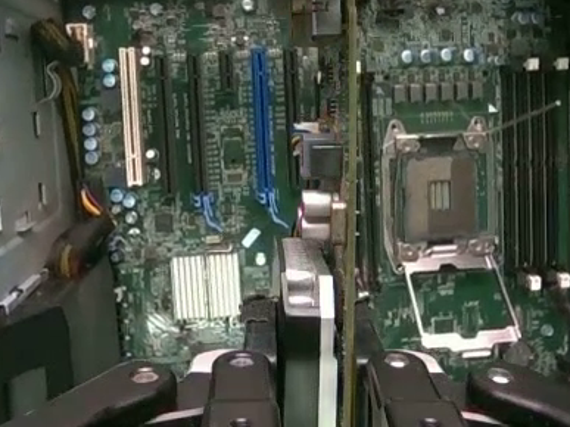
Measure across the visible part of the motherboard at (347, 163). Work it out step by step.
Actual size ≈ 31.7 cm
Edge pixels: (87, 175), (565, 153)
Apparent size = √((565 − 87)² + (175 − 153)²) = 479 px
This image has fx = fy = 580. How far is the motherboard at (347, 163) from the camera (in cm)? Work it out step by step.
Distance from the camera = focal length × actual size / apparent size = 580 × 31.7 / 479 = 38.4 cm
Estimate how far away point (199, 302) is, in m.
0.375
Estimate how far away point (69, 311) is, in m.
0.272
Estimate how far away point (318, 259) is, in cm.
14.1
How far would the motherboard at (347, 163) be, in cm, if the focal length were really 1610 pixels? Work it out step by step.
Distance from the camera = focal length × actual size / apparent size = 1610 × 31.7 / 479 = 106.5 cm
